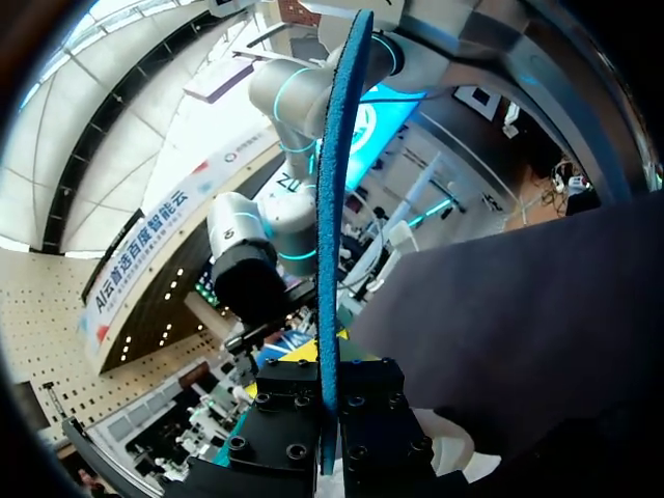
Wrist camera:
> How far is pixel 497,175 from me, looking through this camera? Roughly is fine. Spell it out.
one hundred twenty-nine centimetres
> If you measured from the camera, would pixel 316,122 or pixel 438,186 be closer?
pixel 316,122
> Which is the more faraway one, pixel 149,217 or pixel 459,289?
pixel 149,217
> What's the range from the camera to pixel 374,146? Roughly is fine. Spell it out.
one hundred thirty-five centimetres
> Distance from camera to pixel 181,120: does it exceed 200 centimetres? (yes/no)
yes
> How much distance lies between pixel 459,289 and pixel 438,186, point to point? Roughly is fine. Spell it out.
two hundred eighty-six centimetres
> What's the straight distance from pixel 181,120 over to pixel 374,146? Roughly is fine. Spell it out.
five hundred thirty-five centimetres
> Roughly how far is pixel 149,217 from pixel 497,175 in the actual scene? Roughly is fine. Spell it out.
eight hundred sixty-two centimetres
